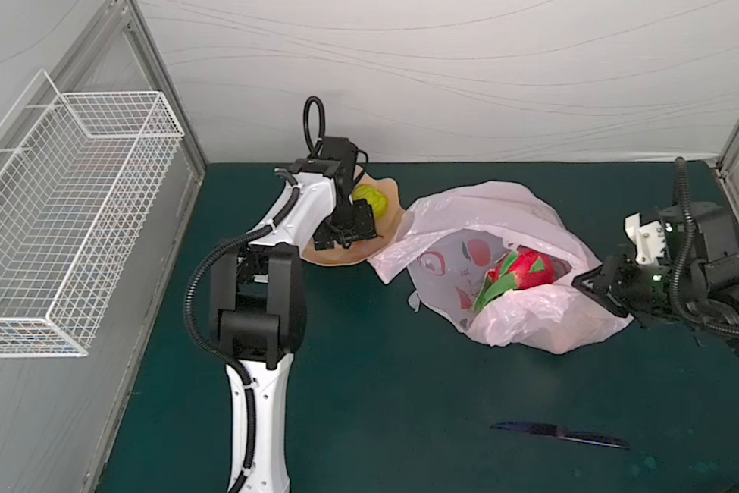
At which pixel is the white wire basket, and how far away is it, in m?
(87, 170), 0.787 m
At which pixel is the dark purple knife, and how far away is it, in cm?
(540, 428), 87.3 cm
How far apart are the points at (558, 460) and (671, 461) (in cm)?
17.0
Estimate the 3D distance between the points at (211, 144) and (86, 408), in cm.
58.6
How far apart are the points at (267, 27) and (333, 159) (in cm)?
33.1
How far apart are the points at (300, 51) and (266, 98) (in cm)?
14.2
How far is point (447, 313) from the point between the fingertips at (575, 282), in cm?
23.8
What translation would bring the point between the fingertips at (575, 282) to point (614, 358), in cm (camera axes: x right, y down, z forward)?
11.3, 15.5, 19.6
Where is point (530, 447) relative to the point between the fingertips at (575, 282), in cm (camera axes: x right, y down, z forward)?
-4.6, 26.8, 10.0
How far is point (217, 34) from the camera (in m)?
1.015
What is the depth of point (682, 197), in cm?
57.3
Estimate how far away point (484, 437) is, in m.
0.875
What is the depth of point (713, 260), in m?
0.568
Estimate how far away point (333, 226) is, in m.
0.887
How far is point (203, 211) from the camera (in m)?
1.192
